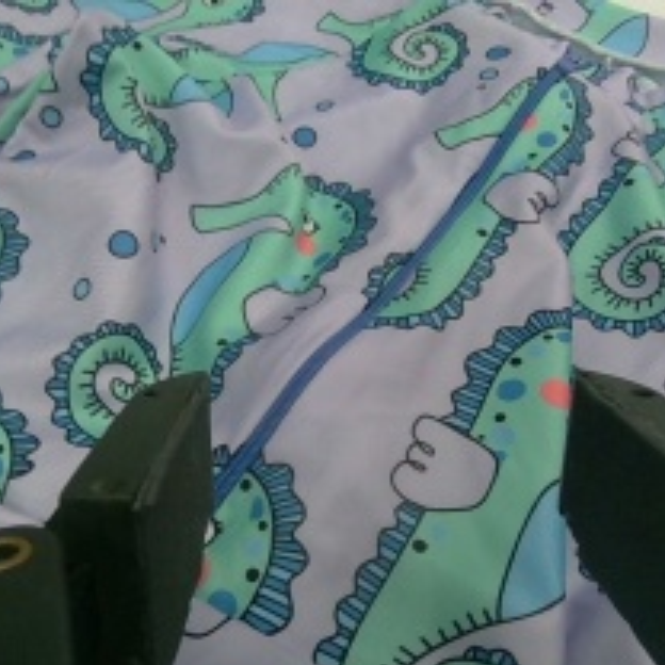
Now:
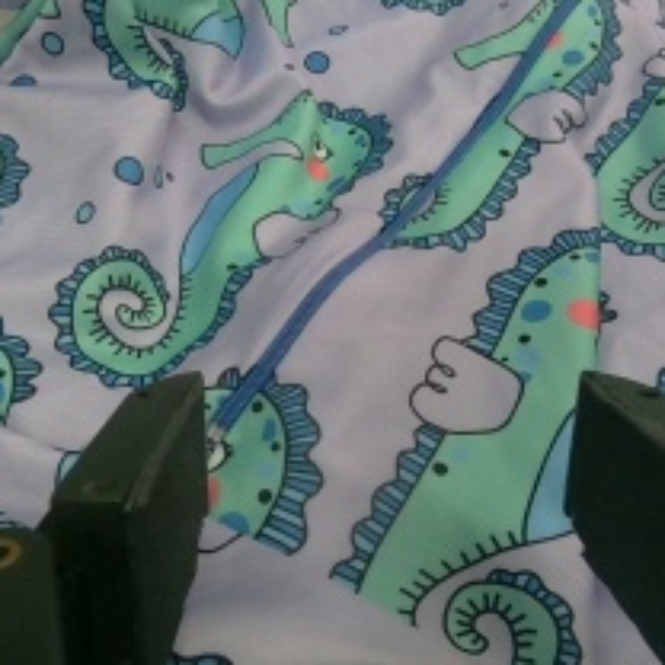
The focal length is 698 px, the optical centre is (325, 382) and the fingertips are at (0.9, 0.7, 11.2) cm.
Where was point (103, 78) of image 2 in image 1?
[97, 146]
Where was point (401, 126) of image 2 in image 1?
[384, 204]
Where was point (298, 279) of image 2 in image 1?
[287, 357]
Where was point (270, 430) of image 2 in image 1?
[257, 509]
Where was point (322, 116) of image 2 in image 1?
[310, 190]
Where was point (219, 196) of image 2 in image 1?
[210, 269]
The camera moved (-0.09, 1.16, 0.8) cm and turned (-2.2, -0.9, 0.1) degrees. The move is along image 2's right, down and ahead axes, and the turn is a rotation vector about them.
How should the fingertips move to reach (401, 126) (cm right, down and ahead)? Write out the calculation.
In image 1: (384, 204)
Lens distortion: small
Corrected for the turn = (384, 204) rotated by (2.2, 0.9, -0.1) degrees = (395, 175)
Disparity in y = 175 − 126 = 49 px
Pixels from centre = 175 − 382 = -207 px
Depth = (focal length × move down − pixels from centre × move ahead) ÷ disparity = (698 × 1.16 − (-207) × 0.8) ÷ 49 = (809.68 − (-165.6)) ÷ 49 = 975.28 ÷ 49 = 19.9 cm
Right of the camera = (x − centre x) × depth ÷ focal length = (401 − 325) × 19.9 ÷ 698 = 2.2 cm
Down from the camera = (y − centre y) × depth ÷ focal length = (126 − 382) × 19.9 ÷ 698 = -7.3 cm
From the fingertips = (right, down, depth) − fingertips = (2.2, -7.3, 19.9) − (0.9, 0.7, 11.2) = (1.3, -8.0, 8.7) cm
Would the fingertips close on that exact spot? no
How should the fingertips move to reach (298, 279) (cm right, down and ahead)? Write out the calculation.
In image 1: (287, 357)
Lens distortion: small
Corrected for the turn = (287, 357) rotated by (2.2, 0.9, -0.1) degrees = (298, 330)
Disparity in y = 330 − 279 = 51 px
Pixels from centre = 330 − 382 = -52 px
Depth = (focal length × move down − pixels from centre × move ahead) ÷ disparity = (698 × 1.16 − (-52) × 0.8) ÷ 51 = (809.68 − (-41.6)) ÷ 51 = 851.28 ÷ 51 = 16.7 cm
Right of the camera = (x − centre x) × depth ÷ focal length = (298 − 325) × 16.7 ÷ 698 = -0.6 cm
Down from the camera = (y − centre y) × depth ÷ focal length = (279 − 382) × 16.7 ÷ 698 = -2.5 cm
From the fingertips = (right, down, depth) − fingertips = (-0.6, -2.5, 16.7) − (0.9, 0.7, 11.2) = (-1.5, -3.2, 5.5) cm
Would the fingertips close on that exact spot? no
